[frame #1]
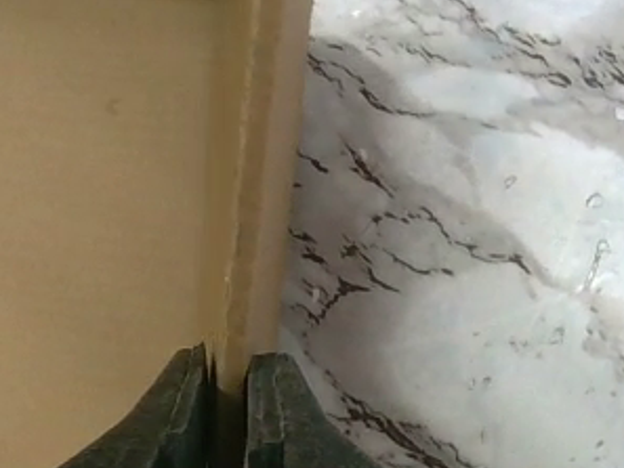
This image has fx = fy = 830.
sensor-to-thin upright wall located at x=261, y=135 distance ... 13.7 centimeters
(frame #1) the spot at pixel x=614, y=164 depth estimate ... 18.6 centimeters
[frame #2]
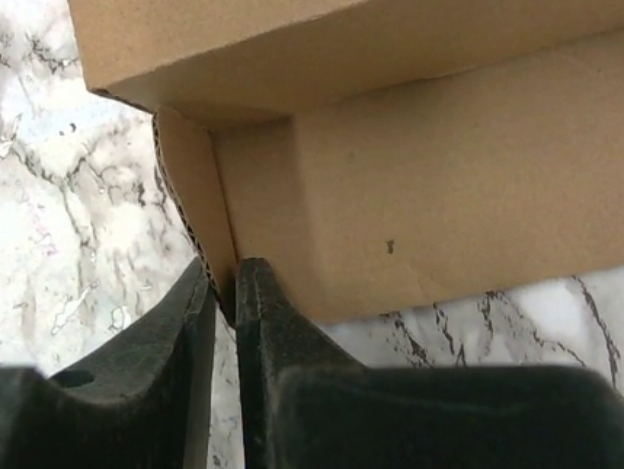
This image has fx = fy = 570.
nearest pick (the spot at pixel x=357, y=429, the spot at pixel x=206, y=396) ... the spot at pixel x=357, y=429
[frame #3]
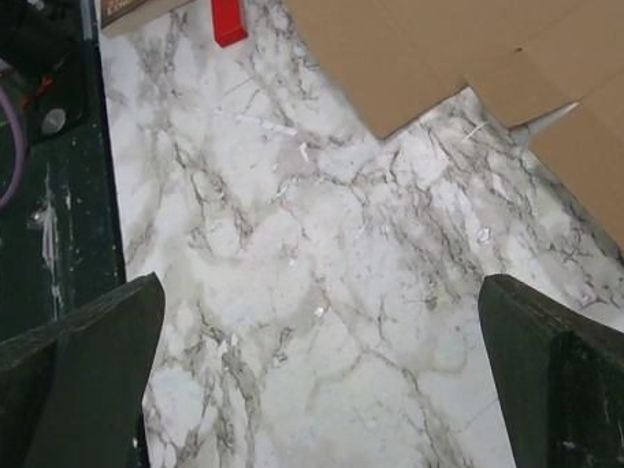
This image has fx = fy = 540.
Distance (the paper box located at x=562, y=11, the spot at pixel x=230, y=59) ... 28.2 centimeters
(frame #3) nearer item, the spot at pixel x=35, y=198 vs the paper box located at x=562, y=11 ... the paper box located at x=562, y=11
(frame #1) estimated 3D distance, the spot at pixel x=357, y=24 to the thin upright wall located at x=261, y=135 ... 7.4 centimeters
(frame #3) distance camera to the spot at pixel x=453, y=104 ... 39.1 centimeters
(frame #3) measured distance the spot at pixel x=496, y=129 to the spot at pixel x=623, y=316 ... 14.9 centimeters
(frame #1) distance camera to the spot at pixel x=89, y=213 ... 19.3 centimeters
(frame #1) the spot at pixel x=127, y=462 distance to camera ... 9.0 centimeters
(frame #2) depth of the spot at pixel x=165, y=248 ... 16.7 centimeters
